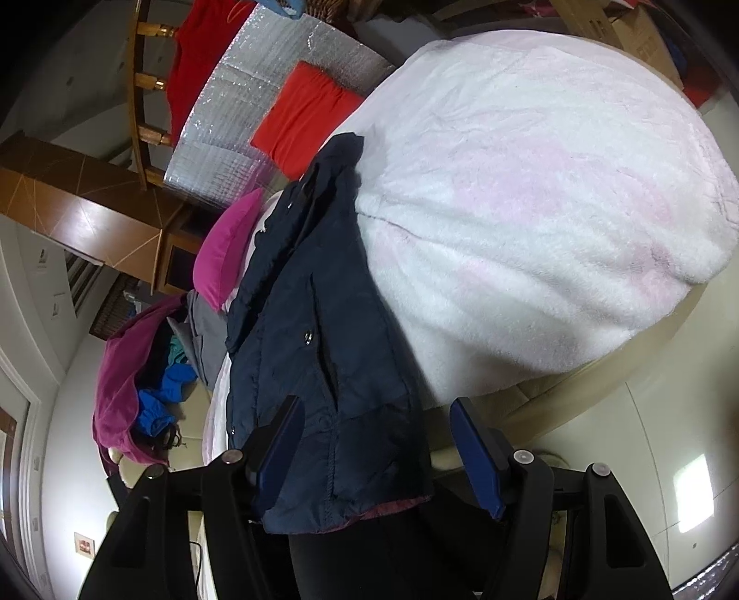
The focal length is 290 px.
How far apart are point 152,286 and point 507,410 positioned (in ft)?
5.061

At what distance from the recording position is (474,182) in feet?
0.617

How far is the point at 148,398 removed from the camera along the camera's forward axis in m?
0.724

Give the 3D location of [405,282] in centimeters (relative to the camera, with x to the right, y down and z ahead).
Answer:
(2.2, -3.1, 21.4)

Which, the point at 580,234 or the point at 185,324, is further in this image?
the point at 185,324

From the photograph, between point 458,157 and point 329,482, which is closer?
point 329,482

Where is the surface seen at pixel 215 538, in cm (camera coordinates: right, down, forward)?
(-3.6, 4.8, 4.3)

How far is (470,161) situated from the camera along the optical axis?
0.644 feet

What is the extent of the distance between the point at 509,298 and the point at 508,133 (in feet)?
0.449

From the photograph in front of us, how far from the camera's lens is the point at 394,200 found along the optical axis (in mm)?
247

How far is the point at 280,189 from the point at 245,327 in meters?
0.876

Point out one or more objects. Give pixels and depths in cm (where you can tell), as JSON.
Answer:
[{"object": "red garment", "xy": [305, 116], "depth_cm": 76.3}, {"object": "dark trouser leg", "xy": [370, 563]}, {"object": "silver mat", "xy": [259, 97], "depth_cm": 76.9}]

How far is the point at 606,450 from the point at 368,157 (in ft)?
2.029

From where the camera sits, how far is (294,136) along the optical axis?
0.804m

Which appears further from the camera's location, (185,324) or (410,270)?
(185,324)

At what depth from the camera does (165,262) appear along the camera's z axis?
3.469 ft

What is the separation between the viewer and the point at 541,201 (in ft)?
0.479

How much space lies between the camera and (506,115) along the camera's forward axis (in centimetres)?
17.5
